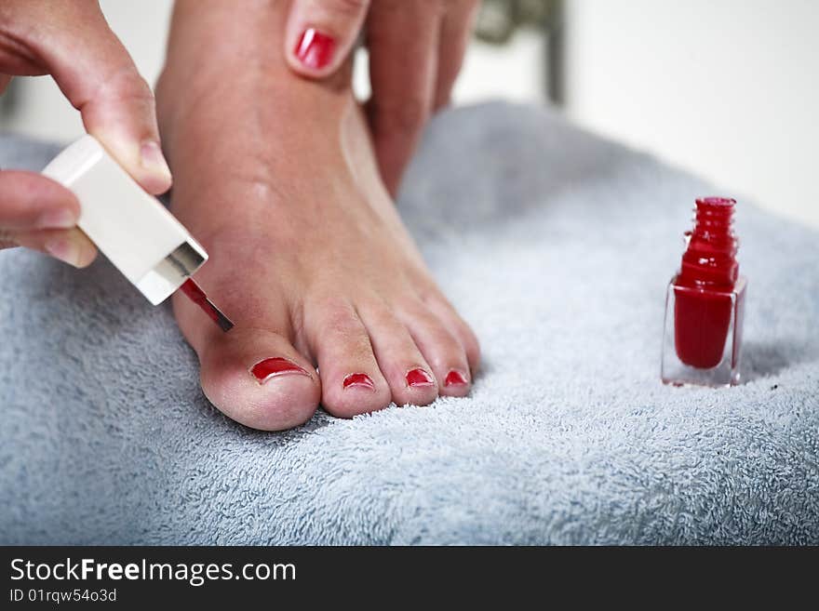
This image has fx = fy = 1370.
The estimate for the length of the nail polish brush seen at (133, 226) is 4.9 cm.
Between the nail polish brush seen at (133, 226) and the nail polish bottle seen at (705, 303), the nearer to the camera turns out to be the nail polish brush.
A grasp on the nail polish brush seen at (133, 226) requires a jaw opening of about 1.5 cm.
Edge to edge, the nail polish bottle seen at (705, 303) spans 1.9 cm.
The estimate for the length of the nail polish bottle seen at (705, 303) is 4.7 cm.
